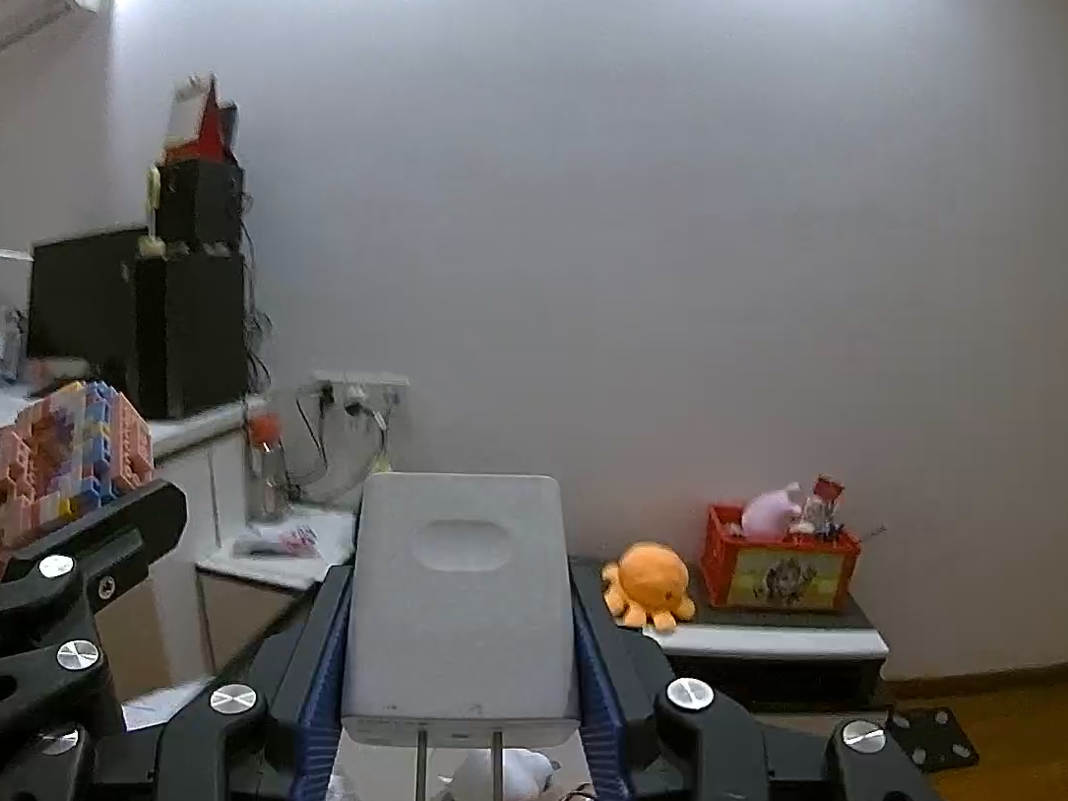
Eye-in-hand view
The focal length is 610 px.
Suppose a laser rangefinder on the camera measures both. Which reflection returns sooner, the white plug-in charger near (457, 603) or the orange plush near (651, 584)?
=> the white plug-in charger
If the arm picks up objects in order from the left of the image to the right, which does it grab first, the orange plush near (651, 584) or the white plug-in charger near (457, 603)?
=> the white plug-in charger
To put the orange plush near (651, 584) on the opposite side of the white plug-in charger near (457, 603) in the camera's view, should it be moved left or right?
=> left
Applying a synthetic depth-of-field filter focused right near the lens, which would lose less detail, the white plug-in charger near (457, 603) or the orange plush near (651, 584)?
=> the white plug-in charger
